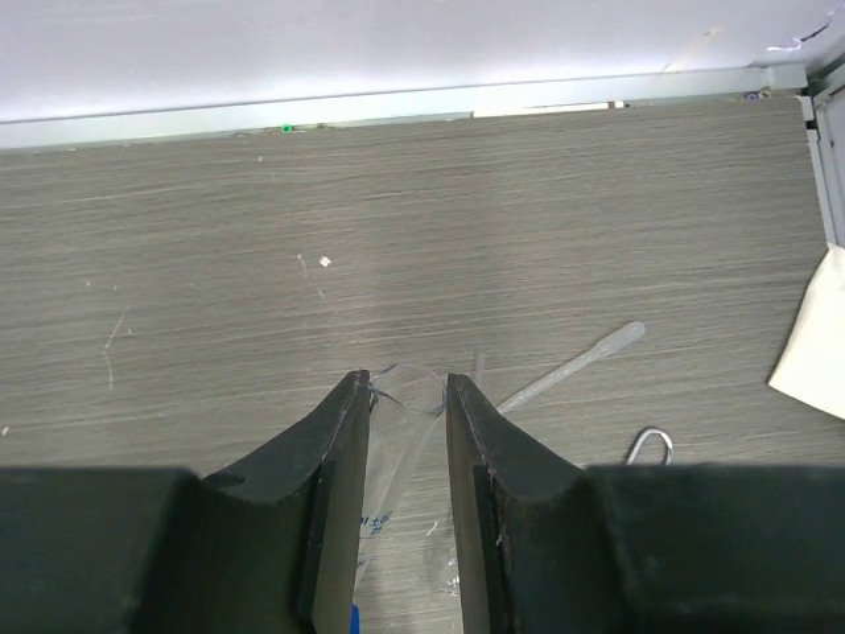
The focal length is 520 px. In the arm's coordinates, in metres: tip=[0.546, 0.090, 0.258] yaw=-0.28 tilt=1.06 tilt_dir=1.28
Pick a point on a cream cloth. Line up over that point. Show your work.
Cream cloth: at (808, 375)
Where the gripper would land: (407, 387)
Gap right in the image ≈ 0.302 m
Gap up in the image ≈ 0.022 m
Image right, in the arm's axes = (cos(yaw), sin(yaw)) = (cos(-0.28), sin(-0.28)) = (0.961, -0.276)
Image up, in the arm's axes = (-sin(yaw), cos(yaw)) = (0.276, 0.961)
Move = gap right * image right + gap up * image up = 0.302 * (0.961, -0.276) + 0.022 * (0.276, 0.961) = (0.296, -0.062) m
New position = tip + move = (0.546, 0.090) + (0.296, -0.062) = (0.842, 0.028) m
Distance to move = sqrt(0.296^2 + (-0.062)^2) = 0.302 m
Already lined up (within 0.02 m)? 0.302 >= 0.02, so no
